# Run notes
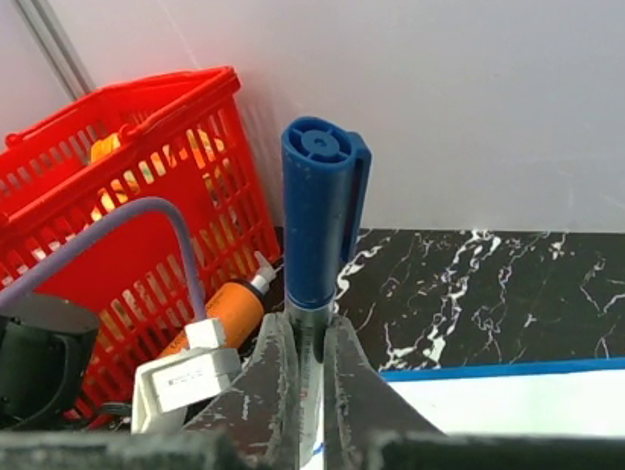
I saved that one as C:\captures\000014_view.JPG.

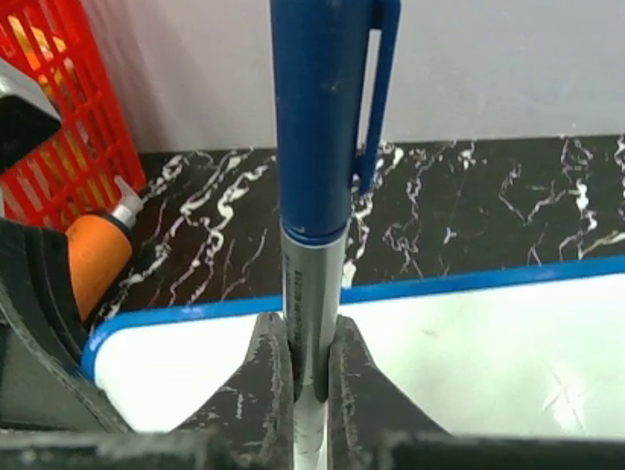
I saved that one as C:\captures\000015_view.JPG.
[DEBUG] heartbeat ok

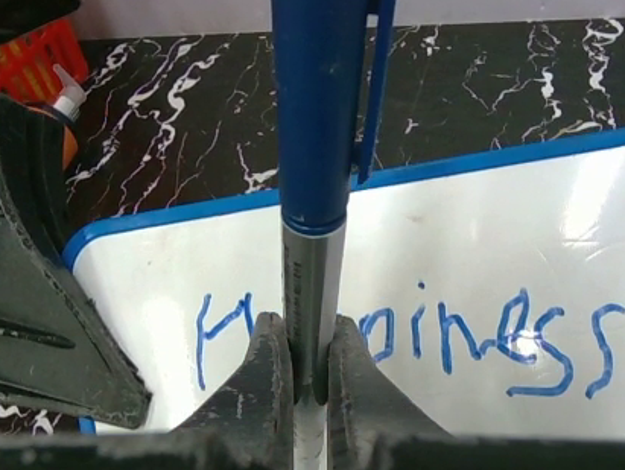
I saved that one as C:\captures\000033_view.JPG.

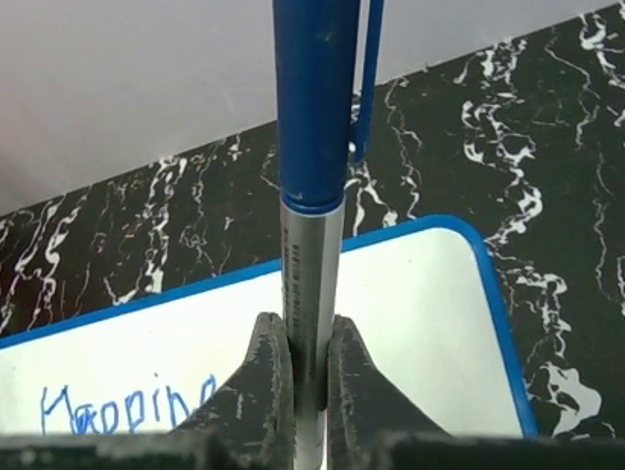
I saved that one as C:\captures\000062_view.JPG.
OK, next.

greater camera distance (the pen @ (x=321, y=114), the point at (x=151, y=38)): point at (x=151, y=38)
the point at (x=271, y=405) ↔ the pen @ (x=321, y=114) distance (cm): 4.4
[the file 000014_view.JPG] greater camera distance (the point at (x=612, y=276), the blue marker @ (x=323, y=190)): point at (x=612, y=276)
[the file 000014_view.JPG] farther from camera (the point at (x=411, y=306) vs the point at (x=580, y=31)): point at (x=411, y=306)
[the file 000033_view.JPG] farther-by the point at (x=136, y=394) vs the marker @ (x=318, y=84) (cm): 13.2
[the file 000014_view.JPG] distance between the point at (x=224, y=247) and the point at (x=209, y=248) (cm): 2.1
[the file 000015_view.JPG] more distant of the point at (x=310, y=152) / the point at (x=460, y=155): point at (x=460, y=155)
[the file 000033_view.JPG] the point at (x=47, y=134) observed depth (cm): 22.7
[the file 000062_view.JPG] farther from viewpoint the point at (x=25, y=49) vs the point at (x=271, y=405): point at (x=25, y=49)
